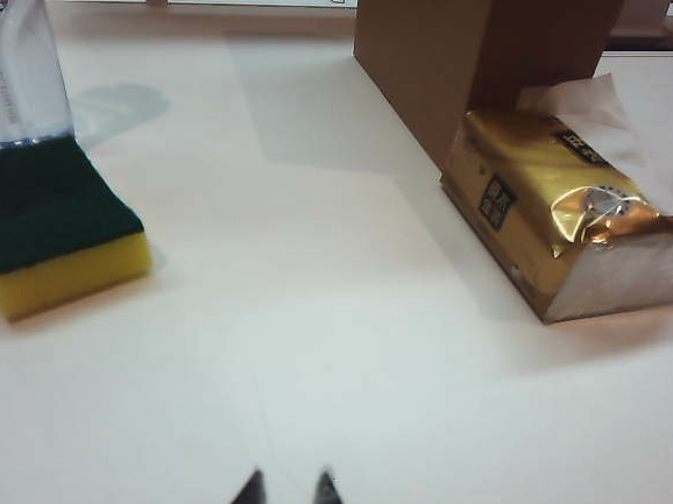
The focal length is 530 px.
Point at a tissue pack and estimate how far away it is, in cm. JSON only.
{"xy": [580, 239], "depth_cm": 25.5}
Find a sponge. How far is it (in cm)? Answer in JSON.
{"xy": [55, 238], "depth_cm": 24.8}
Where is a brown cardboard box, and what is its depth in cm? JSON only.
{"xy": [440, 57], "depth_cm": 36.5}
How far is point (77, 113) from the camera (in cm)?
39.1
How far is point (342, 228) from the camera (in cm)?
32.6
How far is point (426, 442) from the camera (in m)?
0.22
